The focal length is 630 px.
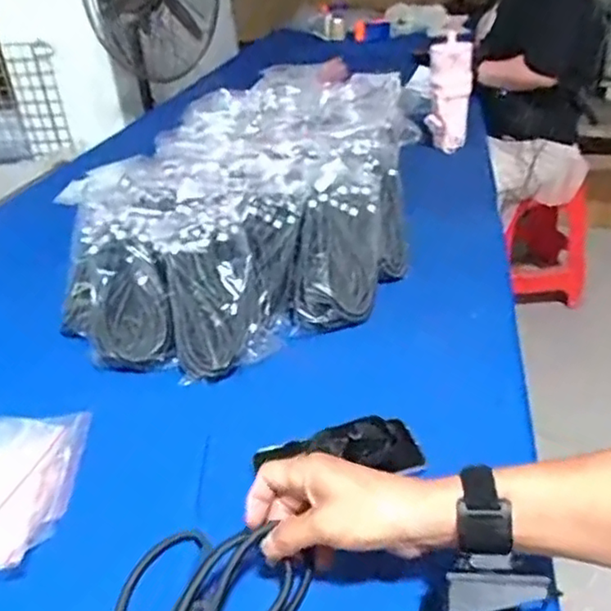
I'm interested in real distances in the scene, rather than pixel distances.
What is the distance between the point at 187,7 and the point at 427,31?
3.581 ft

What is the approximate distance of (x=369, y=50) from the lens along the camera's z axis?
2.59 metres

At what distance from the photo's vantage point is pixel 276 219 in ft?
2.60

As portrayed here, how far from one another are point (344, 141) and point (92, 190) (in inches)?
14.76

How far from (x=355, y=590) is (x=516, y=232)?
2004 mm

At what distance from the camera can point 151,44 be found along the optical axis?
196.9 centimetres

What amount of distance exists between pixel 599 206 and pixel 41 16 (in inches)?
87.41

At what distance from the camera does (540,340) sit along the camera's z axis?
224.3 cm

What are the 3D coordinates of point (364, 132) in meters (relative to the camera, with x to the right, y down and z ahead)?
(0.091, -0.265, 0.960)

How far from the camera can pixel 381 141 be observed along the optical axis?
959 mm

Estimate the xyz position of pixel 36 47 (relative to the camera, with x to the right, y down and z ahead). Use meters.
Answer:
(-0.911, -0.874, 2.127)

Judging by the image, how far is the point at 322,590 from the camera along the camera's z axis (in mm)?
492

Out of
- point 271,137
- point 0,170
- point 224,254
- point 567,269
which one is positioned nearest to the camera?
point 224,254

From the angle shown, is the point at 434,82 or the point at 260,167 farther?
the point at 434,82

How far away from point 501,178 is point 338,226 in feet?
3.75

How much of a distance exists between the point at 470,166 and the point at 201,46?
1201mm

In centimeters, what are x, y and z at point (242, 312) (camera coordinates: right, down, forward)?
(-7.4, 0.8, 73.8)

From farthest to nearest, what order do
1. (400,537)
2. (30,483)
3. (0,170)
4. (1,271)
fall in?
1. (0,170)
2. (1,271)
3. (30,483)
4. (400,537)

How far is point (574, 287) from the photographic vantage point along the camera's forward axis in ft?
6.98

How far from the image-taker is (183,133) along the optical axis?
1075 millimetres

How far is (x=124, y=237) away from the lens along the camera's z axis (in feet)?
2.50

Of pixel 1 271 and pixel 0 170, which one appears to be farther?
pixel 0 170

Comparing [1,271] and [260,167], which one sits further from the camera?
[1,271]
